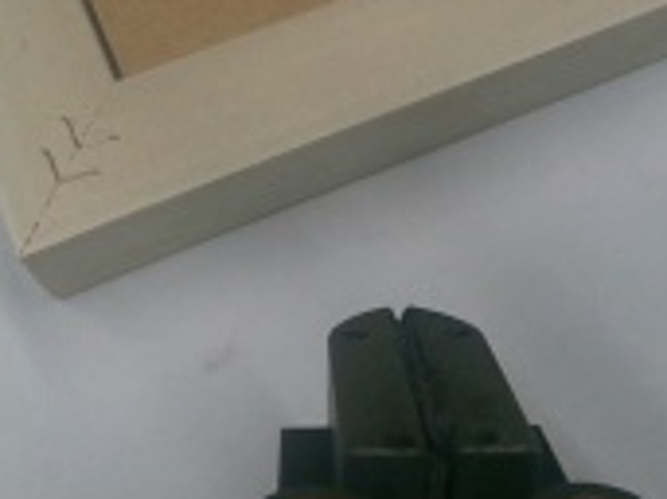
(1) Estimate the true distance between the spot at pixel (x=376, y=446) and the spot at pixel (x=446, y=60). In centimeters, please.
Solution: About 8.6 centimeters
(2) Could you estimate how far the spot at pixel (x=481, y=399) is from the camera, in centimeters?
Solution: About 8.3 centimeters
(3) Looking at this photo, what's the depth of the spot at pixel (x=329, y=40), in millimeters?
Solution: About 148 millimeters
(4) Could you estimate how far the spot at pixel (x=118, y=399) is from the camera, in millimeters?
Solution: About 134 millimeters
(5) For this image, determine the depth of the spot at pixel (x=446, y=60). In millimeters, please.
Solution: About 145 millimeters
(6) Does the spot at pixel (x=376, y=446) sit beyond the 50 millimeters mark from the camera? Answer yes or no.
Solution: Yes
